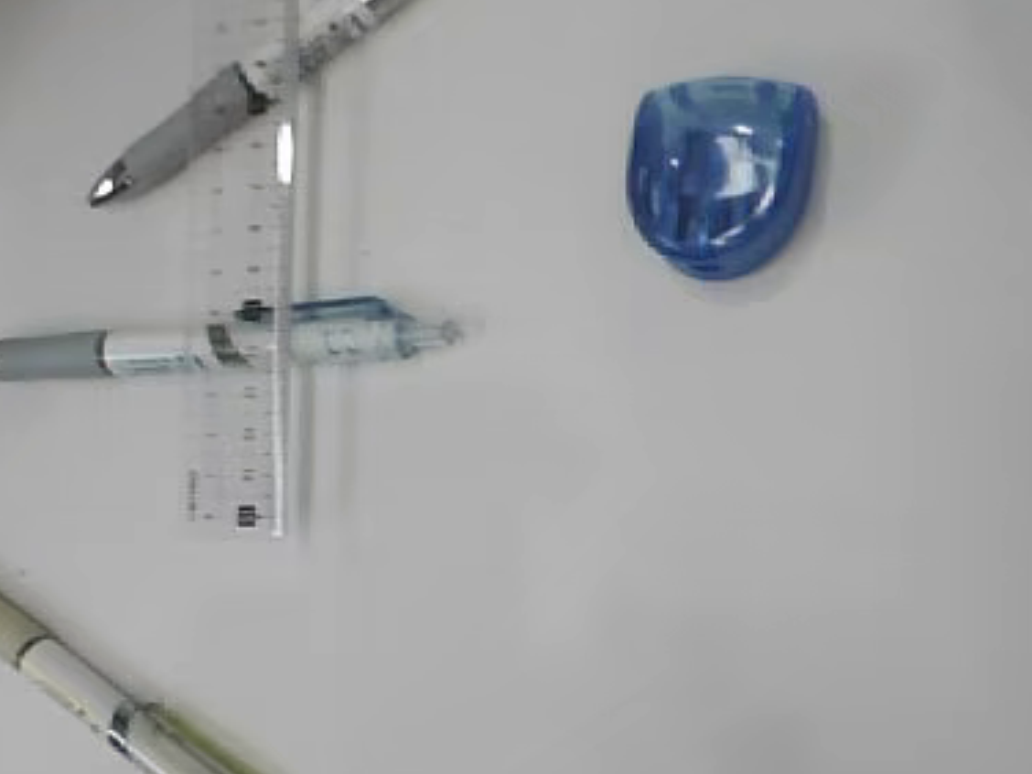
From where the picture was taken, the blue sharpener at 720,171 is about 276 millimetres away.
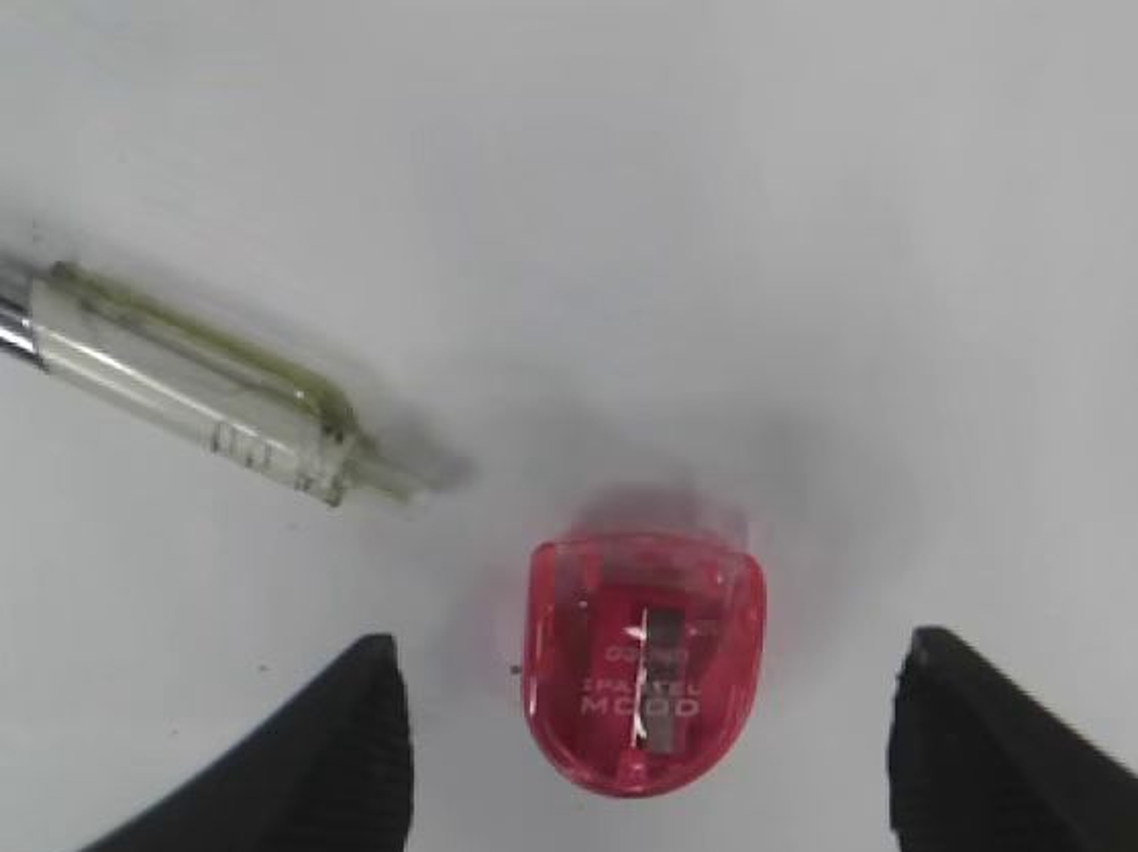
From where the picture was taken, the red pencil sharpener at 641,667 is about 151 millimetres away.
